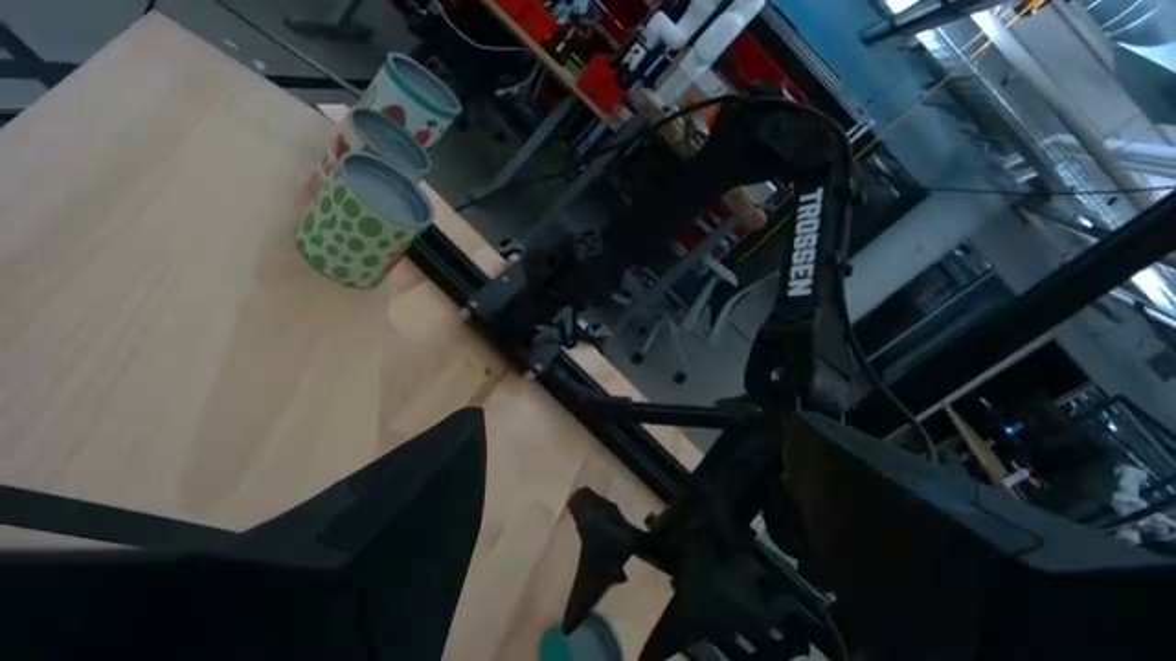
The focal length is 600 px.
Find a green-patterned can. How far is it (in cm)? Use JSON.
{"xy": [370, 212], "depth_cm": 34.4}
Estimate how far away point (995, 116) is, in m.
4.464
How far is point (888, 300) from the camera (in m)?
5.053
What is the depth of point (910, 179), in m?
4.756
